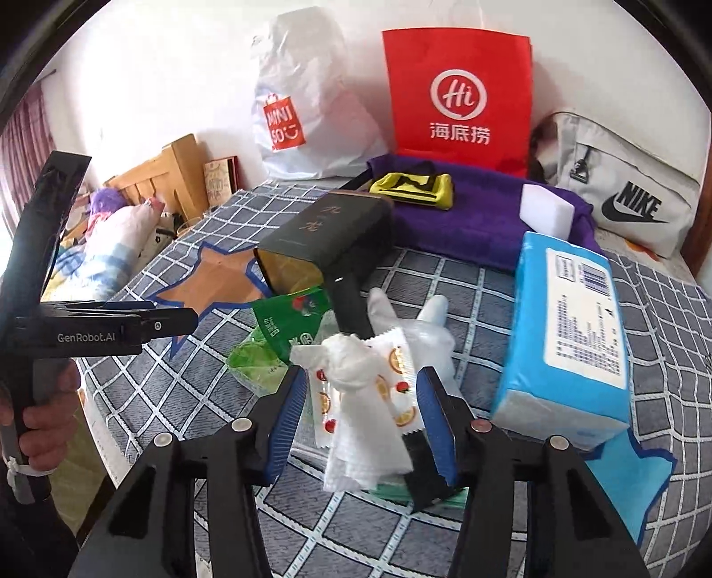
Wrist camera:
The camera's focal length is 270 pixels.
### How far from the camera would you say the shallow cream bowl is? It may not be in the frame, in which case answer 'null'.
null

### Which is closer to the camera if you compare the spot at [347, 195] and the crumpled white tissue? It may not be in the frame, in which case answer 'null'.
The crumpled white tissue

